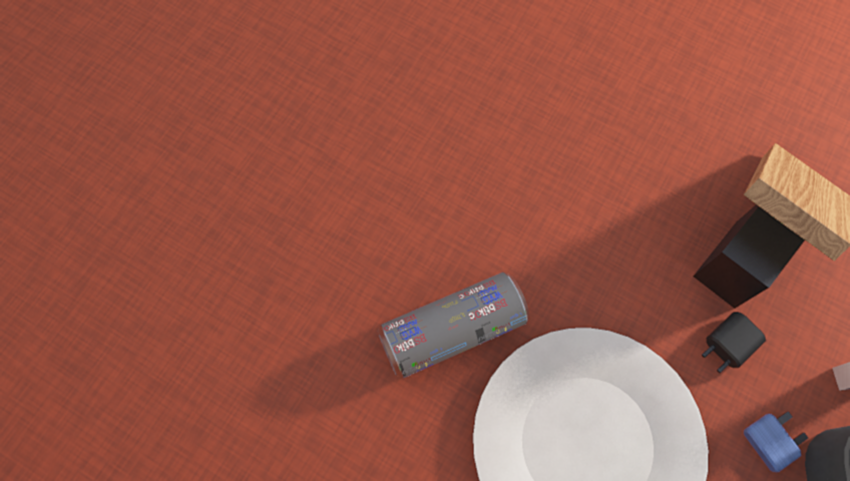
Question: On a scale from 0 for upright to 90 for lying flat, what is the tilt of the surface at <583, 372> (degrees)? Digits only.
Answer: 69

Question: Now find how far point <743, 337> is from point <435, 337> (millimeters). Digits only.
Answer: 289

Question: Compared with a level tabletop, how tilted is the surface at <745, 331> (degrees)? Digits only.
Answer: 0

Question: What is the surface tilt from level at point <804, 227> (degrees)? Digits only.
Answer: 46

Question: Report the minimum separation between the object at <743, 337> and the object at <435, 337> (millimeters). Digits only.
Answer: 167

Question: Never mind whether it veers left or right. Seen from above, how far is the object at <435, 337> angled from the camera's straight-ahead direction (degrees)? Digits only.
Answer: 64

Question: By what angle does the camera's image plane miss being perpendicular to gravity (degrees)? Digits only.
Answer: 19

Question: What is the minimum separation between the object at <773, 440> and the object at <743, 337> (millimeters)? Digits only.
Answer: 48

